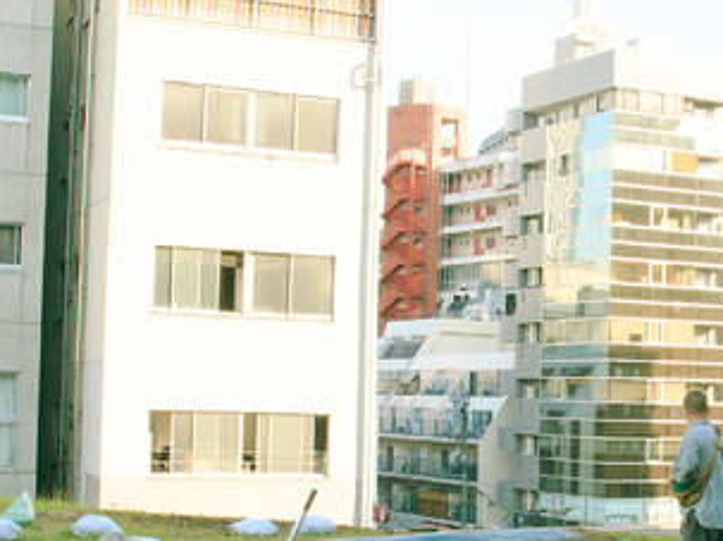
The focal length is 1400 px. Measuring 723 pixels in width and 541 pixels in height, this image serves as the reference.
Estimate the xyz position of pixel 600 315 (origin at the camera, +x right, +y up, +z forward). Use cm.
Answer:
(1318, -250, 7626)

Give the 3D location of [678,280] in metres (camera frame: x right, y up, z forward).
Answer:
(18.09, -0.52, 78.34)

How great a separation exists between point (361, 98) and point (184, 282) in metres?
6.08

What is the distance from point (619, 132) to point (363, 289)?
1836 inches

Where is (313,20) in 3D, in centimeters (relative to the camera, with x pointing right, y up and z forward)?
(-108, 590, 3348)

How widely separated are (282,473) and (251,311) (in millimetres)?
3830

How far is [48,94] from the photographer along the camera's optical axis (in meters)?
33.8

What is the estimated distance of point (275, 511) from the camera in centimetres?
3237

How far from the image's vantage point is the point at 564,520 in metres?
70.8

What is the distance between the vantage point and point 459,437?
77.3 metres

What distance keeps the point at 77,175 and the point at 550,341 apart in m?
47.2

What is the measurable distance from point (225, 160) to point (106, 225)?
3046 millimetres

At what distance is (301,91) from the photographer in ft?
109

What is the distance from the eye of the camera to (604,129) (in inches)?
3036

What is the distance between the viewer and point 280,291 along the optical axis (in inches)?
1297

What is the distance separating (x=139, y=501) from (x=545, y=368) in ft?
163

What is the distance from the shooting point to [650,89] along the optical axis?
258 ft

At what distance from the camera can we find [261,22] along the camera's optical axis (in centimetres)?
3319
